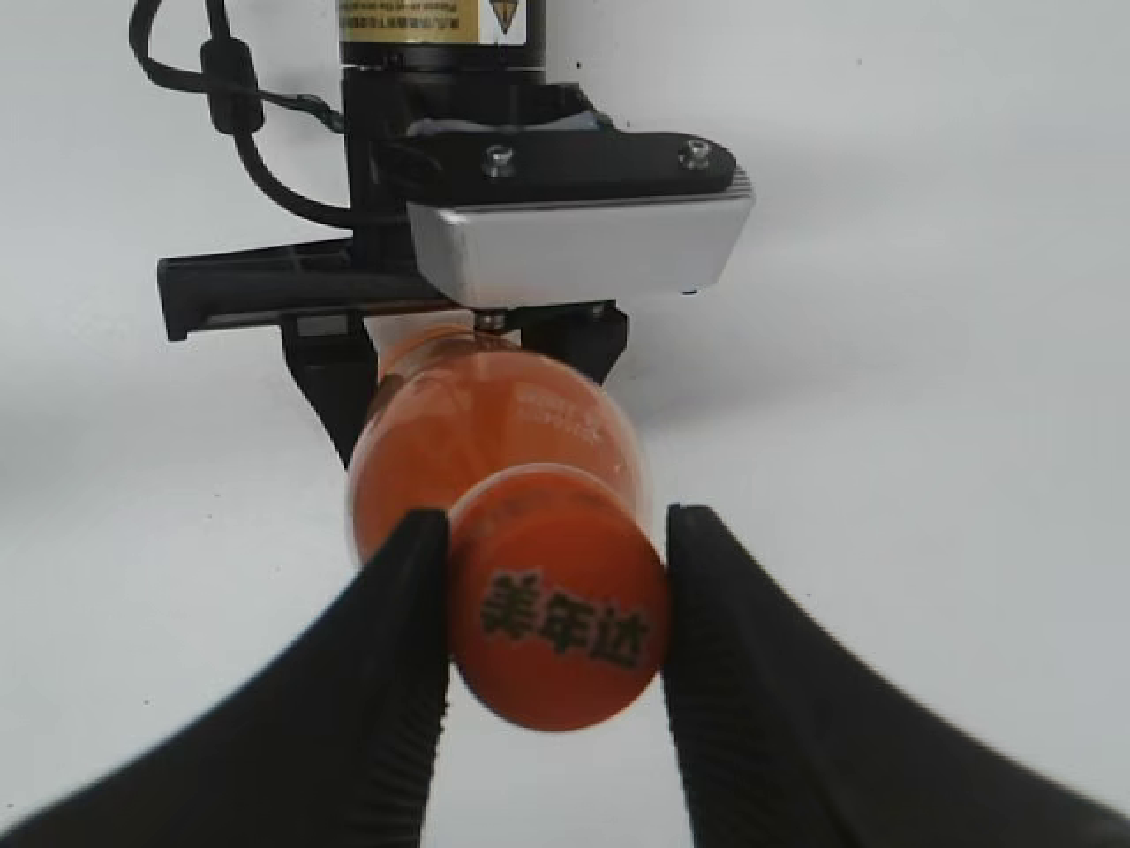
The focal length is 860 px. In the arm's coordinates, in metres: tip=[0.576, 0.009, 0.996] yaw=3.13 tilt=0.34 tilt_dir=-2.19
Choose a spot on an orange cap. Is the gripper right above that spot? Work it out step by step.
Orange cap: pixel (558, 596)
Going straight down, the gripper lands at: (562, 578)
Error right in the image ≈ -0.004 m
Error up in the image ≈ 0.004 m
Image right, in the arm's axes = (cos(yaw), sin(yaw)) = (cos(3.13), sin(3.13)) = (-1.000, 0.012)
Image up, in the arm's axes = (-sin(yaw), cos(yaw)) = (-0.012, -1.000)
Move = error right × image right + error up × image up = -0.004 × (-1.000, 0.012) + 0.004 × (-0.012, -1.000) = (0.004, -0.004) m
Goal = tip + move = (0.576, 0.009) + (0.004, -0.004) = (0.580, 0.005) m
Distance to move = √(0.004² + (-0.004)²) = 0.006 m
Lined up (within 0.02 m)? 0.006 < 0.02, so yes
